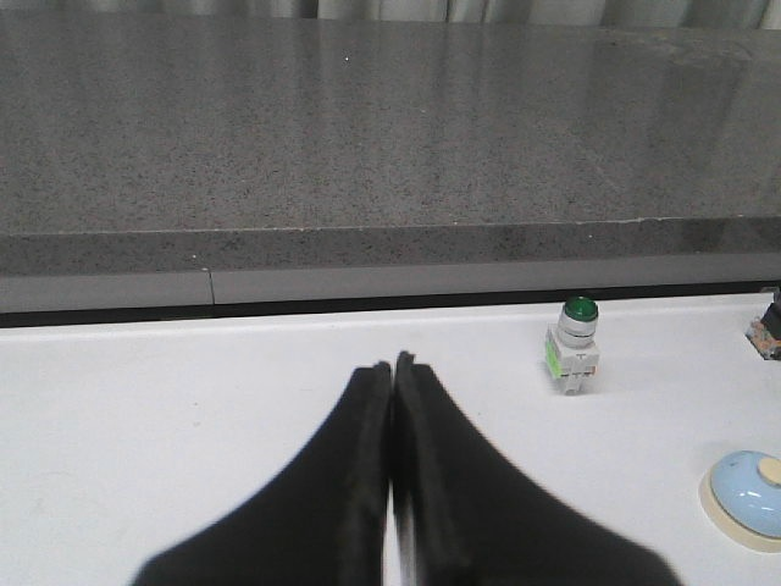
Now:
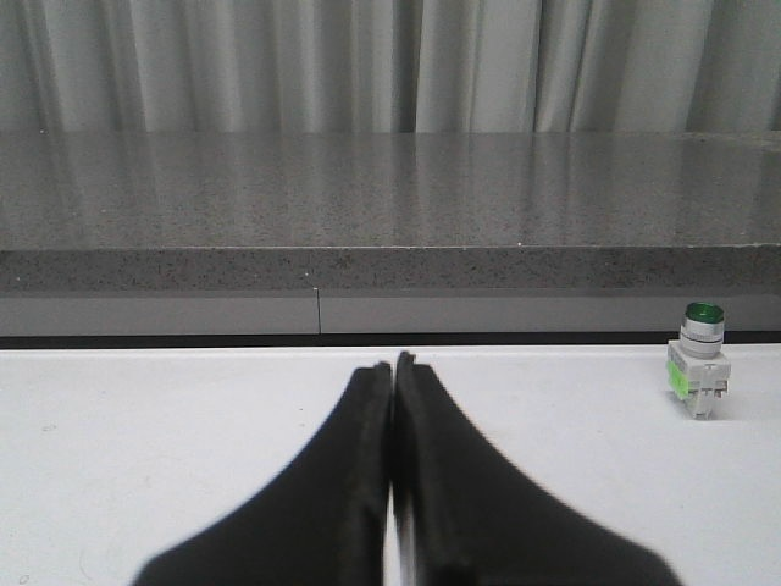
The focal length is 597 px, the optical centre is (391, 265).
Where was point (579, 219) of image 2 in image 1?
[478, 179]
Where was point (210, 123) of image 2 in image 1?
[77, 1]
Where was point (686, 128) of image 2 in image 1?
[601, 19]
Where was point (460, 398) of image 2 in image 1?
hidden
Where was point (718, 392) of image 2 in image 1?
[586, 374]
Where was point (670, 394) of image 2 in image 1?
[545, 367]
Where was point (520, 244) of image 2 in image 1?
[417, 222]
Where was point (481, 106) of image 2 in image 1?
out of view
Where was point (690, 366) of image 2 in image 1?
[563, 356]
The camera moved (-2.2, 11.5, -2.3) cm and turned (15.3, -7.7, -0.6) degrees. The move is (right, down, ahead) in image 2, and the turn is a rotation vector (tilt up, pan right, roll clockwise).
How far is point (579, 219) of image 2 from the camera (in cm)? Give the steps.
Same point in image 1: (478, 179)
Lens distortion: small
Corrected for the turn = (478, 179) rotated by (-15.3, 7.7, 0.6) degrees = (562, 341)
Shift in y = 341 - 219 = 122 px
Pixels from centre = 341 - 265 = 76 px
Depth = (focal length * move down - pixels from centre * move ahead) / shift = (597 * 11.5 - 76 * (-2.3)) / 122 = (6865.5 - (-174.8)) / 122 = 7040.3 / 122 = 57.7 cm
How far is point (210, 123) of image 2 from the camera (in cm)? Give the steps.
Same point in image 1: (77, 1)
Lens distortion: small
Corrected for the turn = (77, 1) rotated by (-15.3, 7.7, 0.6) degrees = (194, 182)
Shift in y = 182 - 123 = 59 px
Pixels from centre = 182 - 265 = -83 px
Depth = (focal length * move down - pixels from centre * move ahead) / shift = (597 * 11.5 - (-83) * (-2.3)) / 59 = (6865.5 - 190.9) / 59 = 6674.6 / 59 = 113.1 cm
